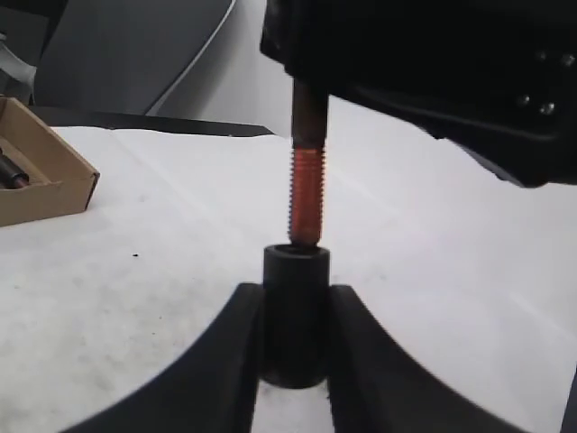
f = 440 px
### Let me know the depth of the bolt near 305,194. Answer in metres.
0.114 m

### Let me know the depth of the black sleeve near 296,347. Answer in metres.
0.108 m

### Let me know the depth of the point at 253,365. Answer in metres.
0.099 m

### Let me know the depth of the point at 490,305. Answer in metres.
0.595 m

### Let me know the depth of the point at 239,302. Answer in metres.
0.102 m

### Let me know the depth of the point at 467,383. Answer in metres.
0.419 m

